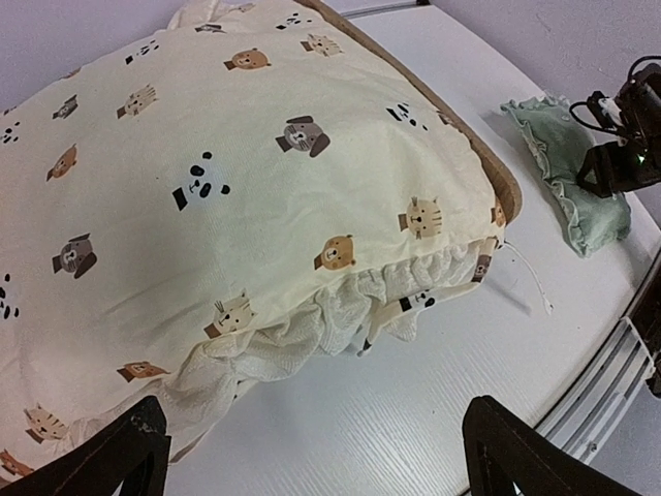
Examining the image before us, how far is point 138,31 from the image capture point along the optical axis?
44.6cm

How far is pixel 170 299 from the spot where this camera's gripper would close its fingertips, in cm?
10.6

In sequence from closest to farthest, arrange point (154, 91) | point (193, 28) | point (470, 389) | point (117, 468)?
point (117, 468) → point (154, 91) → point (193, 28) → point (470, 389)

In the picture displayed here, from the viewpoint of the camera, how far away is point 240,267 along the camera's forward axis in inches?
6.89

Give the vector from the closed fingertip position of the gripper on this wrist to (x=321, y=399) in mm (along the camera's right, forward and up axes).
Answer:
(1, 223, -98)

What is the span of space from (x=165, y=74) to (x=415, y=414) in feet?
1.204

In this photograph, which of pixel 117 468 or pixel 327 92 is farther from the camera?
pixel 327 92

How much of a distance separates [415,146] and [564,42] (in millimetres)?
580

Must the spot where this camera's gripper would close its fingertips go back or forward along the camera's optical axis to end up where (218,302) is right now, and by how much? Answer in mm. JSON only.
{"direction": "forward", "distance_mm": 79}

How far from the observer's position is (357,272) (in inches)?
9.11

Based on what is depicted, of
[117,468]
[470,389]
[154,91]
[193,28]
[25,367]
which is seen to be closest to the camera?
[117,468]

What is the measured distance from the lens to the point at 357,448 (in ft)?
0.972

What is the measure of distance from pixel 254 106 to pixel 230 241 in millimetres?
84

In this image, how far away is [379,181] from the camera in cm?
20.5

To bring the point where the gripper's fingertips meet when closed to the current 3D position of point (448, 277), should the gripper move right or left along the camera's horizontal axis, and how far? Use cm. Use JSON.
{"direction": "right", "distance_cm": 9.2}

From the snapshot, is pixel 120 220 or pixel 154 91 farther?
pixel 154 91

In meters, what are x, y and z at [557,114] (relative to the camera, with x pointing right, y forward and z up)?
(0.368, 0.437, 0.199)

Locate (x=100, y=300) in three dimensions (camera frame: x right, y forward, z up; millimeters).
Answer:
(-114, 156, -30)

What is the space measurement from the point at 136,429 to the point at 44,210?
178mm

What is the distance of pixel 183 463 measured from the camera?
27.8 centimetres

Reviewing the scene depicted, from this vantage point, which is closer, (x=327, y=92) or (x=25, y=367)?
(x=25, y=367)

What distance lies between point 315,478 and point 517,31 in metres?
0.828

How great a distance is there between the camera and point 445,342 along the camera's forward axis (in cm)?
34.6

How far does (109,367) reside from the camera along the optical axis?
0.155 metres

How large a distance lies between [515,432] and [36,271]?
0.233 meters

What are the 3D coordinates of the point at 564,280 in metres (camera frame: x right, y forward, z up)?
(0.320, 0.383, -0.050)

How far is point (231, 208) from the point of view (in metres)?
0.173
